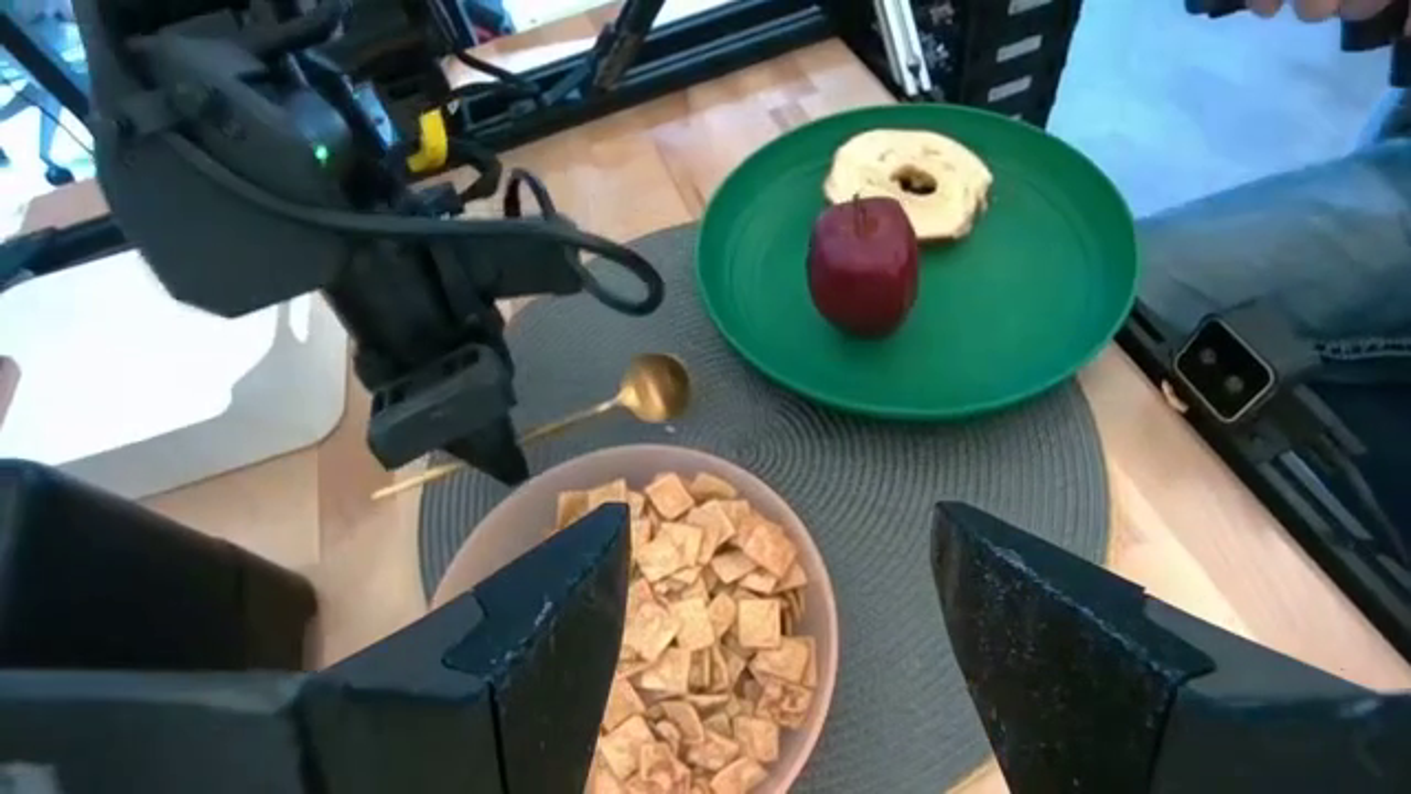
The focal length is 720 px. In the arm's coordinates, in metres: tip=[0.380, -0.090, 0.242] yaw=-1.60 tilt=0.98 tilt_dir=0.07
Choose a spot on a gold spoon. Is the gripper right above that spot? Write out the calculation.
Gold spoon: pixel (653, 389)
Spot straight below the gripper: (814, 759)
Offset right in the image: about -0.077 m
Offset up in the image: about 0.203 m
Image right, in the arm's axes = (cos(yaw), sin(yaw)) = (cos(-1.60), sin(-1.60)) = (-0.029, -1.000)
Image up, in the arm's axes = (-sin(yaw), cos(yaw)) = (1.000, -0.029)
Move = offset right * image right + offset up * image up = -0.077 * (-0.029, -1.000) + 0.203 * (1.000, -0.029) = (0.205, 0.071) m
New position = tip + move = (0.380, -0.090) + (0.205, 0.071) = (0.585, -0.019) m
Distance to move = sqrt(0.205^2 + 0.071^2) = 0.217 m
Lined up (within 0.02 m)? 0.217 >= 0.02, so no
